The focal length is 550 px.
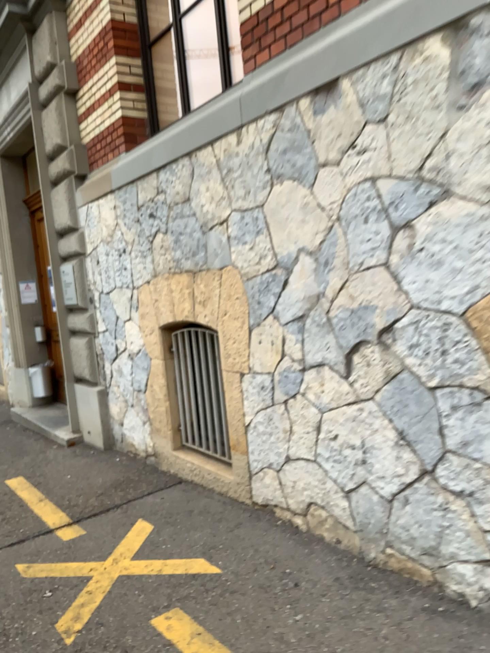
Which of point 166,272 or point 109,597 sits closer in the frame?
point 109,597

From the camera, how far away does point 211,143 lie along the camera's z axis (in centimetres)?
334

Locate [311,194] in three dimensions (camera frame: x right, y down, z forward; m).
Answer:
(0.33, -0.61, 2.66)

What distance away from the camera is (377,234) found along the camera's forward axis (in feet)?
7.78

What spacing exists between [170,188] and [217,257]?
729 millimetres

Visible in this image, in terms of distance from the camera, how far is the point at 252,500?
136 inches

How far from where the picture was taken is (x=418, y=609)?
2.23m

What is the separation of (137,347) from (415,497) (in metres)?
2.86

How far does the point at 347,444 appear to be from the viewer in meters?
2.70

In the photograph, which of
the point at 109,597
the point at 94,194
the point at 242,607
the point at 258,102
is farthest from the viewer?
the point at 94,194

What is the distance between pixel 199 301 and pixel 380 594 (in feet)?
6.85

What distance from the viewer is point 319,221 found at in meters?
2.64

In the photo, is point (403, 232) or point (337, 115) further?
point (337, 115)

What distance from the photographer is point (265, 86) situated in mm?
2865

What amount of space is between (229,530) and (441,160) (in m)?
2.27

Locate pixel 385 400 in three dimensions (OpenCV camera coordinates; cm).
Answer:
(64, 36, 246)

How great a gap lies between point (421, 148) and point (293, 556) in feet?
6.63

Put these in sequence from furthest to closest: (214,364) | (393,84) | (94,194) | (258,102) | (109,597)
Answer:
(94,194) > (214,364) > (258,102) > (109,597) > (393,84)

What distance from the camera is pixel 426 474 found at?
2.33m

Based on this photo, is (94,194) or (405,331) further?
(94,194)

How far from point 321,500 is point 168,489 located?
1.49 metres

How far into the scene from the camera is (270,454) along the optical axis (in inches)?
128

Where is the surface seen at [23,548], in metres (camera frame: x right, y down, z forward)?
(-1.33, 1.38, 3.31)
